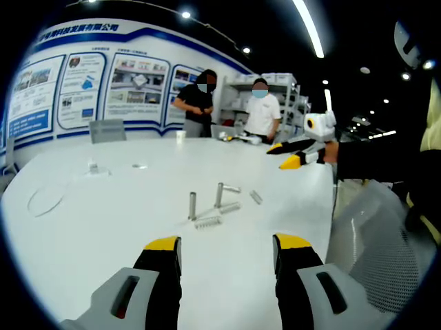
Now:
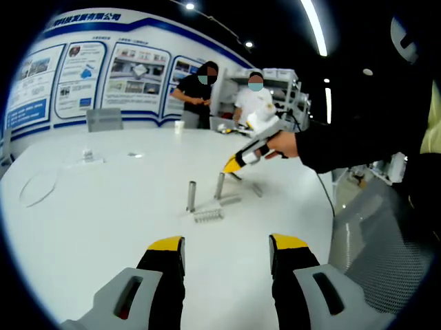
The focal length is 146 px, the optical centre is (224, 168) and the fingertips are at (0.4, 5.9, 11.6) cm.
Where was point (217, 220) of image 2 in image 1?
[216, 225]
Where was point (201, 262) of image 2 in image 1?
[201, 264]
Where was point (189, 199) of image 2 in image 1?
[190, 209]
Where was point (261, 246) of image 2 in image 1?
[262, 250]
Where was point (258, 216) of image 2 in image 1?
[256, 223]
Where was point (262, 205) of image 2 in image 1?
[262, 211]
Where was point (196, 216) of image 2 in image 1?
[196, 223]
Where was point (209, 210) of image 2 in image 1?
[208, 217]
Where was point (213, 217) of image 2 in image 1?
[212, 223]
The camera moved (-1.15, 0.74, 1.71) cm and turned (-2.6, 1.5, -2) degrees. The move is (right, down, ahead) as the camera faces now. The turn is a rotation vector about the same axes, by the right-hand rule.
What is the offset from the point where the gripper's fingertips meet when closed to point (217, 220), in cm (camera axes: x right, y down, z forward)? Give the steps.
Match in image 1: (216, 225)
Lens distortion: small
With the camera's turn undone = (216, 225) rotated by (2.6, -1.5, 2) degrees = (210, 217)
Disparity in x = 210 - 217 = -7 px, too small to triangulate
Depth by eye ~ 24.2 cm
Right of the camera ~ -1.3 cm
Down from the camera ~ 9.0 cm
From the fingertips = (right, down, depth) - fingertips = (-1.3, 9.0, 24.2) - (0.4, 5.9, 11.6) = (-1.7, 3.1, 12.6) cm
Would the fingertips close on that exact spot? no
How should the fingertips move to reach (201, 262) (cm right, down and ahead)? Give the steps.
Match in image 1: (201, 264)
Lens distortion: too large to triangulate
Depth by eye ~ 15.7 cm
Right of the camera ~ -2.9 cm
Down from the camera ~ 11.9 cm
From the fingertips = (right, down, depth) - fingertips = (-2.9, 11.9, 15.7) - (0.4, 5.9, 11.6) = (-3.3, 6.0, 4.1) cm
Would the fingertips close on that exact spot? no
